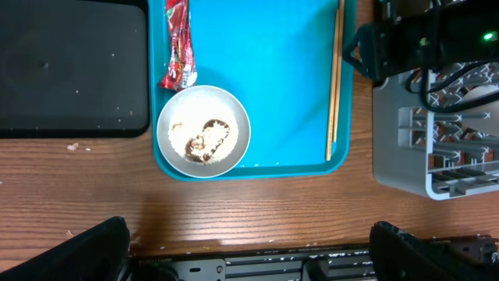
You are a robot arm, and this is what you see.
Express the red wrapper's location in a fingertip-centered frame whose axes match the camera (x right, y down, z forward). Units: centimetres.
(-8.7, -11.1, 22.1)

